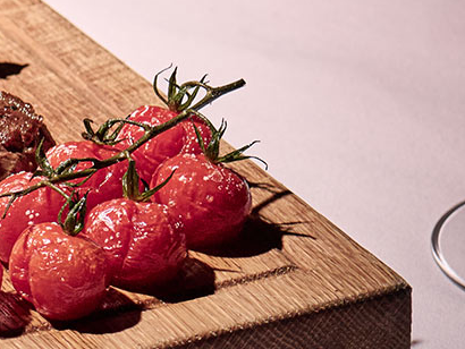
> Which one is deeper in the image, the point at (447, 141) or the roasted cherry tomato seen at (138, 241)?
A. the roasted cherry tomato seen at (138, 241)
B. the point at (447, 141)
B
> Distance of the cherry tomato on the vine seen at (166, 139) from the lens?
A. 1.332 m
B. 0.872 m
B
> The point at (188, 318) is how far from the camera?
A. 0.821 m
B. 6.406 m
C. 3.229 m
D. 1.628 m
A
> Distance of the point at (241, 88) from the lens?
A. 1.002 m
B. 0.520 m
A
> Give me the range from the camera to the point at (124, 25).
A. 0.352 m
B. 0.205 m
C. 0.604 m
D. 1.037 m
D
